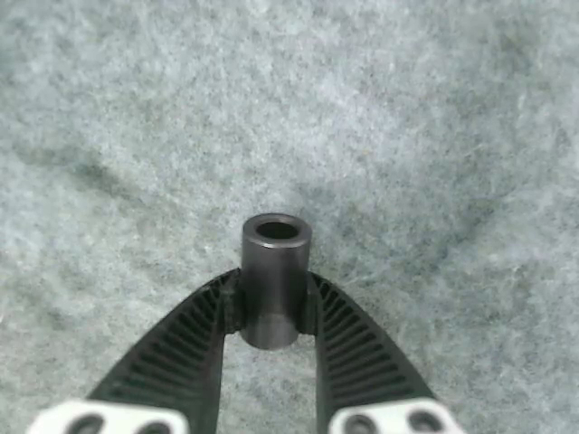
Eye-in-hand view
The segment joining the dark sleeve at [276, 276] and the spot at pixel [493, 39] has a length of 0.114 metres.
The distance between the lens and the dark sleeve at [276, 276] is 0.111 metres.
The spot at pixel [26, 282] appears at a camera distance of 0.133 metres.
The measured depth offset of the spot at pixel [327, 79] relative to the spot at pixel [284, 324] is 0.021 metres.
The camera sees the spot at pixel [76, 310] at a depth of 0.135 metres.
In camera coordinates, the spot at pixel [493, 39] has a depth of 0.145 metres.
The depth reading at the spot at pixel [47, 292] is 0.134 metres.
